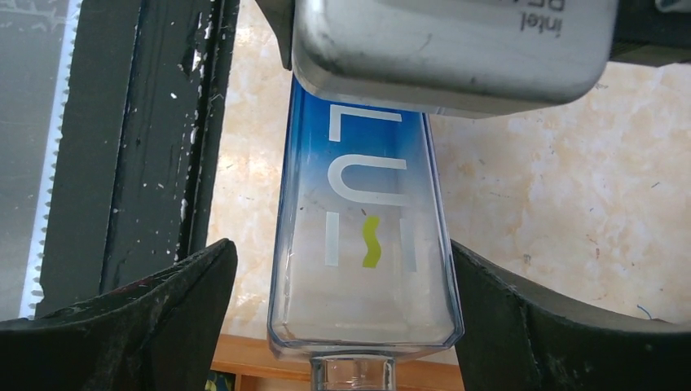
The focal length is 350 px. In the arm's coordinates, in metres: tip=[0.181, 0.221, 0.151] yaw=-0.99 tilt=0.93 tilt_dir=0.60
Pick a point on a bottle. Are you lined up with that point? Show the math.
Bottle: pixel (366, 307)
Where the gripper would land if lowered straight down: (336, 246)
Offset right in the picture ≈ 0.010 m
Offset up in the picture ≈ -0.015 m
Picture right, in the arm's axes = (cos(yaw), sin(yaw)) = (cos(-0.99), sin(-0.99)) = (0.549, -0.836)
Picture up, in the arm's axes = (-sin(yaw), cos(yaw)) = (0.836, 0.549)
Move = offset right × picture right + offset up × picture up = 0.010 × (0.549, -0.836) + (-0.015) × (0.836, 0.549) = (-0.007, -0.017) m
Goal = tip + move = (0.181, 0.221) + (-0.007, -0.017) = (0.174, 0.204) m
Distance to move = √((-0.007)² + (-0.017)²) = 0.018 m
Lined up (within 0.02 m)? 0.018 < 0.02, so yes
